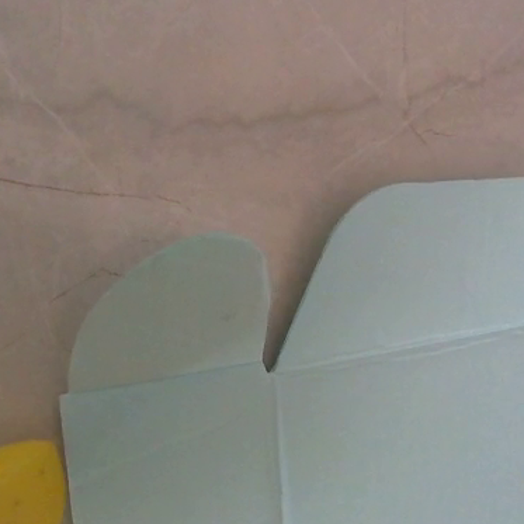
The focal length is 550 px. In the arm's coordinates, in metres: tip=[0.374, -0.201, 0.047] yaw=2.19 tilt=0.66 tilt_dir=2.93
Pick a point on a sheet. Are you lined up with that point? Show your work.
Sheet: pixel (440, 385)
Spot straight below the gripper: (235, 427)
Offset right in the picture ≈ 0.055 m
Offset up in the picture ≈ 0.001 m
Picture right, in the arm's axes = (cos(yaw), sin(yaw)) = (cos(2.19), sin(2.19)) = (-0.580, 0.814)
Picture up, in the arm's axes = (-sin(yaw), cos(yaw)) = (-0.814, -0.580)
Move = offset right * picture right + offset up * picture up = 0.055 * (-0.580, 0.814) + 0.001 * (-0.814, -0.580) = (-0.033, 0.044) m
New position = tip + move = (0.374, -0.201) + (-0.033, 0.044) = (0.341, -0.157) m
Length of the move = sqrt((-0.033)^2 + 0.044^2) = 0.055 m
Lined up (within 0.02 m)? 0.055 >= 0.02, so no
